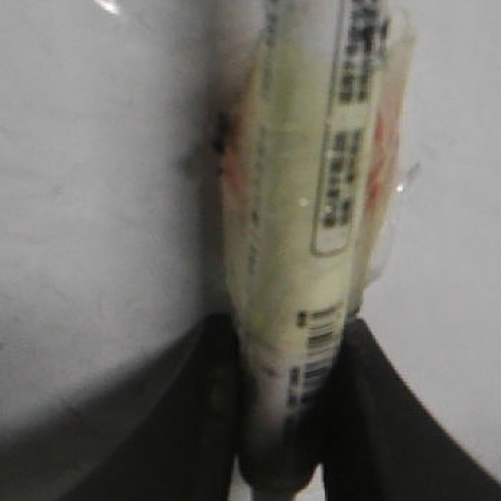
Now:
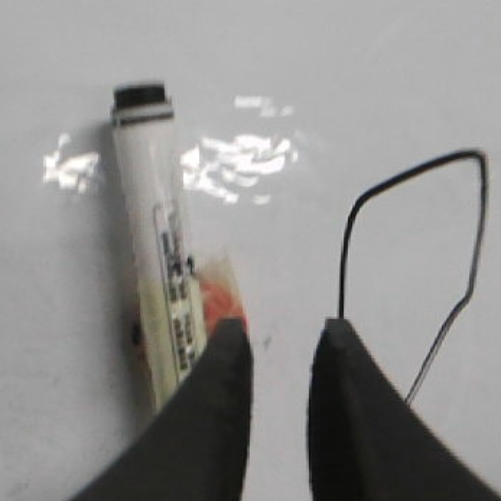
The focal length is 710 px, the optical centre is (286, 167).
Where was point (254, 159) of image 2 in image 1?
out of view
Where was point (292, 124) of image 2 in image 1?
out of view
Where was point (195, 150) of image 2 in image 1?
out of view
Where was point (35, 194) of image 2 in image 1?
out of view
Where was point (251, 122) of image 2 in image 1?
out of view
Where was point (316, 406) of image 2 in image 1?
on the gripper
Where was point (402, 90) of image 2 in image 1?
out of view
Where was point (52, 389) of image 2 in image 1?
[48, 201]
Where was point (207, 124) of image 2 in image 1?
out of view
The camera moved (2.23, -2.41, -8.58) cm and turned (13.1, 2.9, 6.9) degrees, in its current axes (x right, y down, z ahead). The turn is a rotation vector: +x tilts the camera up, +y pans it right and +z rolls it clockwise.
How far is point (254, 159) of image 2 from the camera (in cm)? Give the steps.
Same point in image 1: out of view, so can't triangulate
Estimated depth: about 19.8 cm
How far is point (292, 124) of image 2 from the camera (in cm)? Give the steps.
Same point in image 1: out of view, so can't triangulate
Estimated depth: about 20.2 cm
